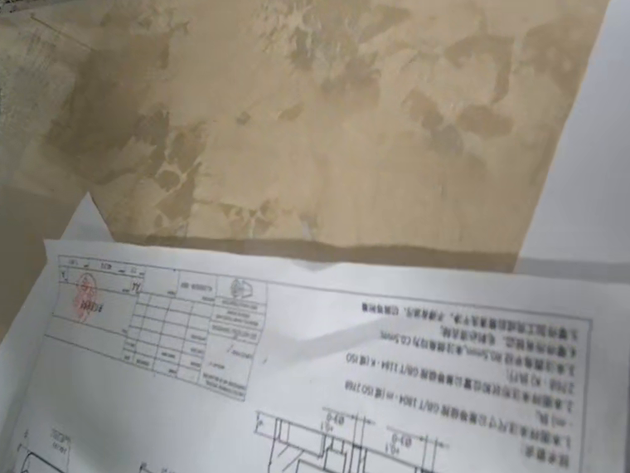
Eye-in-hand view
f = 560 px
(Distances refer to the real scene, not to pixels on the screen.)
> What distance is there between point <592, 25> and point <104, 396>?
~236 mm
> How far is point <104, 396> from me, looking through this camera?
~264 mm
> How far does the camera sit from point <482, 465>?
~136 mm
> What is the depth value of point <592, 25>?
~145 mm
